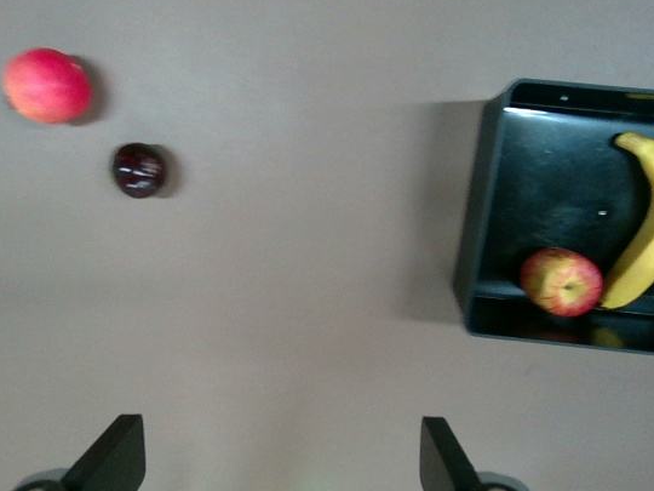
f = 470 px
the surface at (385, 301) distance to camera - 0.569 meters
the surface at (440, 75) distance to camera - 0.511 meters
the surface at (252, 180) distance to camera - 0.543 meters
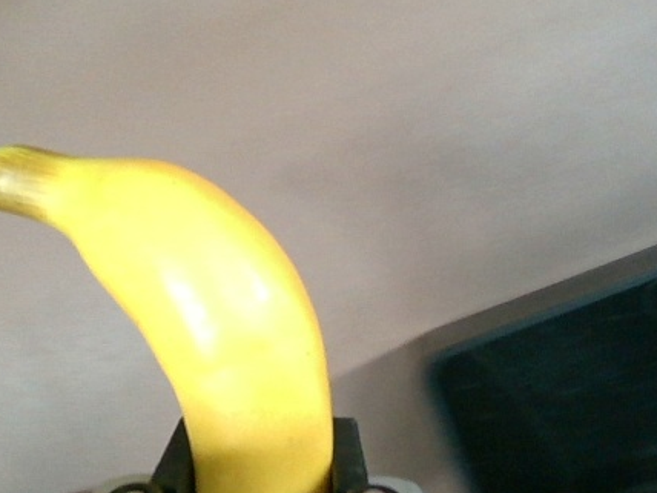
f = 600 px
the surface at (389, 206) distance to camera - 0.352 meters
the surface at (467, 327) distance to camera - 0.350 meters
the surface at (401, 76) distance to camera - 0.353 meters
